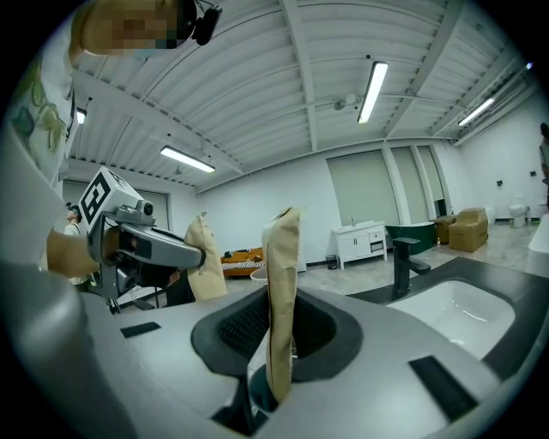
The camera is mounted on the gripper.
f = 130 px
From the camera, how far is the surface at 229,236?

3.879 meters

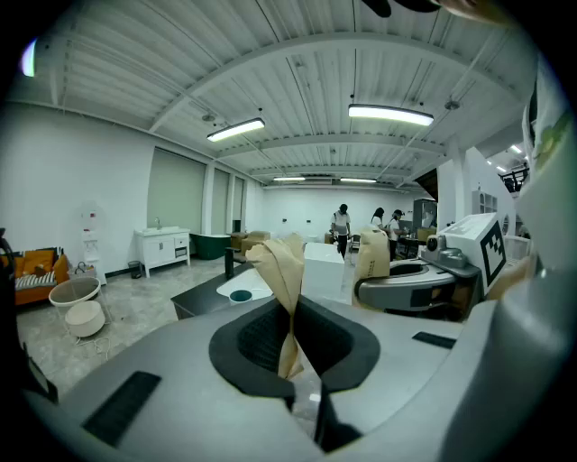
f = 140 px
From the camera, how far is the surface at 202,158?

3.308 meters

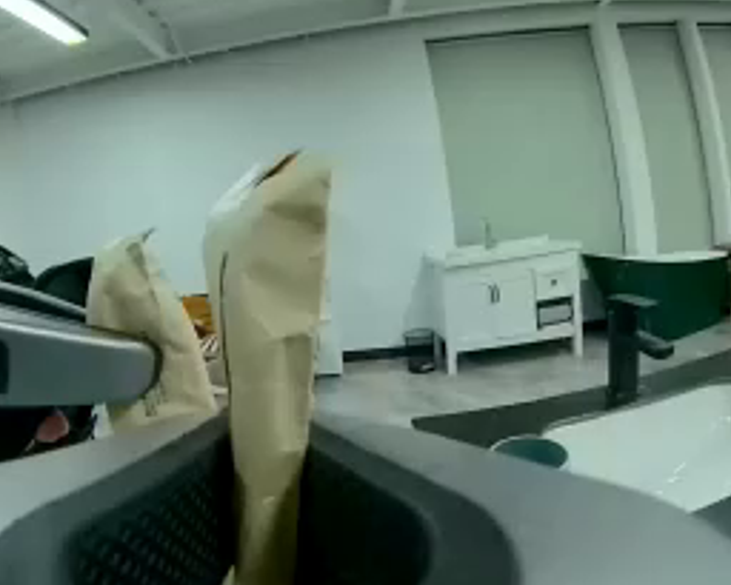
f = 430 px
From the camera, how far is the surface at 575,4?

3.453 meters

